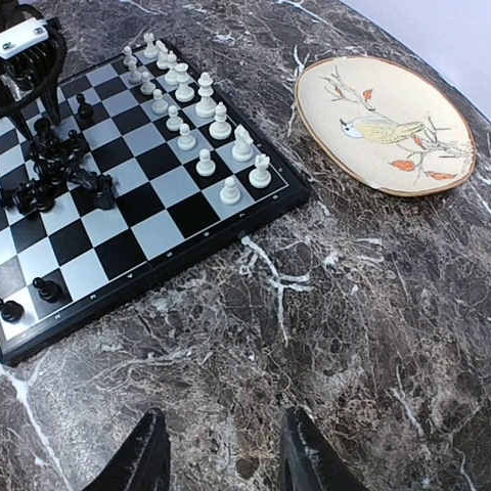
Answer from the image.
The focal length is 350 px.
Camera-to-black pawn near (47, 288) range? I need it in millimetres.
~236mm

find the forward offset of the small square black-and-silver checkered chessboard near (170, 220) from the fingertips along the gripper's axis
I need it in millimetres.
~189mm

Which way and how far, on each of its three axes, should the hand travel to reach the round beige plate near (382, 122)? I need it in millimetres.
right by 162mm; up by 64mm; forward by 286mm

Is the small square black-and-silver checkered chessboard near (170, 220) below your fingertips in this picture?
no

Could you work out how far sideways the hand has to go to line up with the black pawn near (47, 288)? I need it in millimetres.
left by 131mm

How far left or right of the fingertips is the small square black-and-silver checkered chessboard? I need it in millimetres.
left by 42mm

